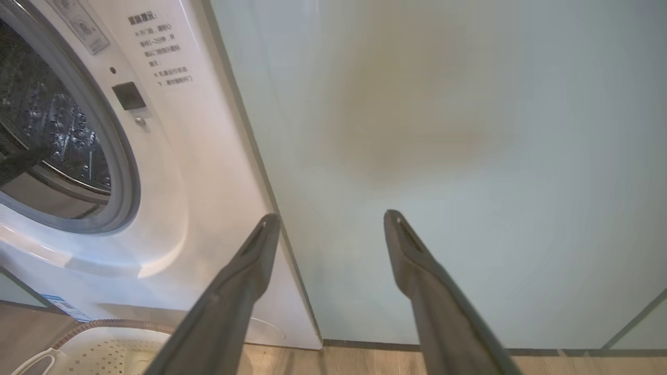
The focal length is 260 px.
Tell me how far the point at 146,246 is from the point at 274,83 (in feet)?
1.069

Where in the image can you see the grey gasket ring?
(122, 172)

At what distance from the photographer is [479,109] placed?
173mm

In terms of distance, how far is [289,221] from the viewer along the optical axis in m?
0.260

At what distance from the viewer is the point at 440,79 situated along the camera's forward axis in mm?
164

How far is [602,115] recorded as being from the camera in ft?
0.539

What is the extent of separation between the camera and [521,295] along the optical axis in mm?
294

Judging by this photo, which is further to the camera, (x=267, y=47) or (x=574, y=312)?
(x=574, y=312)

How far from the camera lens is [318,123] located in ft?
0.630

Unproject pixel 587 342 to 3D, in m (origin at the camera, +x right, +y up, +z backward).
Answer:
(0.366, -0.222, -0.348)

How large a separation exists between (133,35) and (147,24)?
0.050ft

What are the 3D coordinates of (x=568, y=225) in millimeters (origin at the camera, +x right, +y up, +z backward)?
(212, -33, -224)

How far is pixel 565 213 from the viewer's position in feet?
0.710

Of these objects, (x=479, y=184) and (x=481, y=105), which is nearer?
(x=481, y=105)

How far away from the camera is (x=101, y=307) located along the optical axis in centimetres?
47.4

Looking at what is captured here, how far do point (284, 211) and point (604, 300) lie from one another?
0.386m

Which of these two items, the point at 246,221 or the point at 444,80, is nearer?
the point at 444,80

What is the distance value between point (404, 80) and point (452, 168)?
0.082 meters

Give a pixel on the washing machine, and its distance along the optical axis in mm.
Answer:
(182, 172), 237 mm

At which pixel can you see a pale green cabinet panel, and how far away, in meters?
[443, 157], 0.198 meters
